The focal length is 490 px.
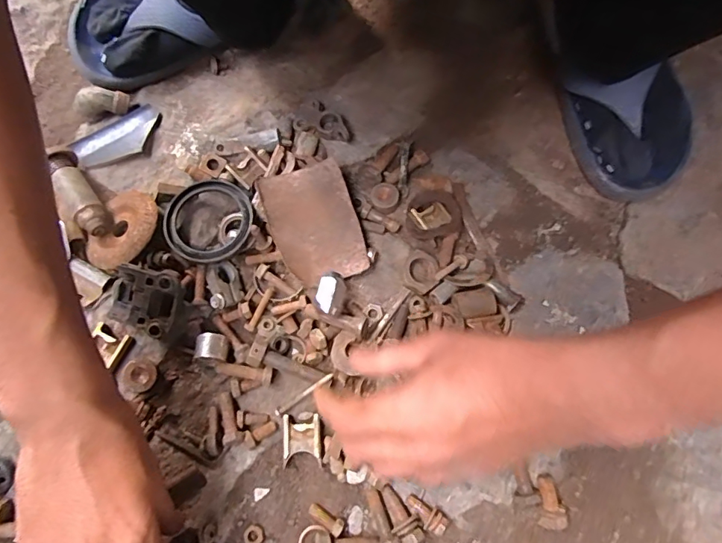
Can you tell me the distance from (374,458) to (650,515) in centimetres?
23.7

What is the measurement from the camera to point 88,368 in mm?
262

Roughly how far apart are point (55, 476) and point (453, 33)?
19.72 inches

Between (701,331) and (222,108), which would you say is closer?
(701,331)

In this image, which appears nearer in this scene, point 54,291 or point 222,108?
point 54,291

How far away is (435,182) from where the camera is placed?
446 millimetres

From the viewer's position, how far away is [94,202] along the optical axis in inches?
15.15

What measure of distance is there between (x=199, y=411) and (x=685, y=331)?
0.31m

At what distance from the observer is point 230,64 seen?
466 millimetres

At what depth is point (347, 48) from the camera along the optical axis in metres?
0.49

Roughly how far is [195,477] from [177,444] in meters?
0.03

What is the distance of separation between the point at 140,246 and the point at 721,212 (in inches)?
19.94

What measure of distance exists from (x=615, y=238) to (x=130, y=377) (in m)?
0.42

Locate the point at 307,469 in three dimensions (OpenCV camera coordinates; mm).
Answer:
(-41, 145, 370)

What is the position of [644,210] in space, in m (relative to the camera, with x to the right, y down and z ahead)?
(0.249, -0.056, 0.454)

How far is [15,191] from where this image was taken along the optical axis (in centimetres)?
22.6

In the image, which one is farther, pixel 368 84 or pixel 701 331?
pixel 368 84

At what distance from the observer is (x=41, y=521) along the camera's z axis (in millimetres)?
256

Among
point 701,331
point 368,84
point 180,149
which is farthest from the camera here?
point 368,84

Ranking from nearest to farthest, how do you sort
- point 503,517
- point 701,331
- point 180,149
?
point 701,331
point 503,517
point 180,149

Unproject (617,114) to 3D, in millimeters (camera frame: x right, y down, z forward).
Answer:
(216, -135, 429)

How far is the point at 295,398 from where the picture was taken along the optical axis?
379 millimetres

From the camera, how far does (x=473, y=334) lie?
0.26m
